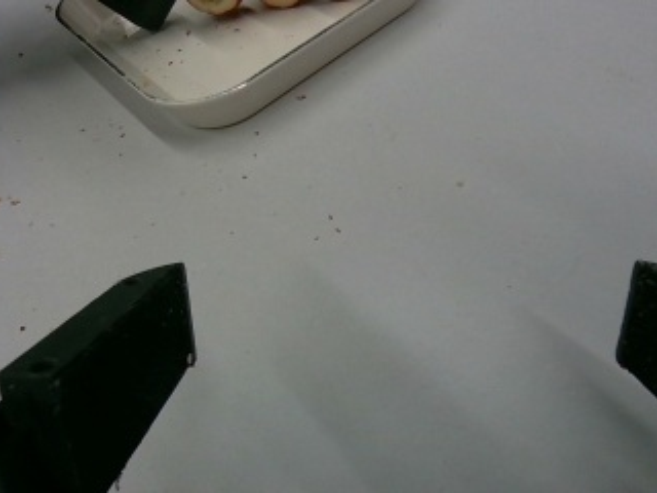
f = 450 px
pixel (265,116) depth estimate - 18.5 cm
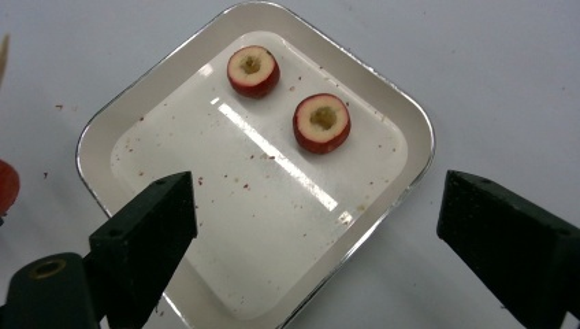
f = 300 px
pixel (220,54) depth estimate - 19.3 cm
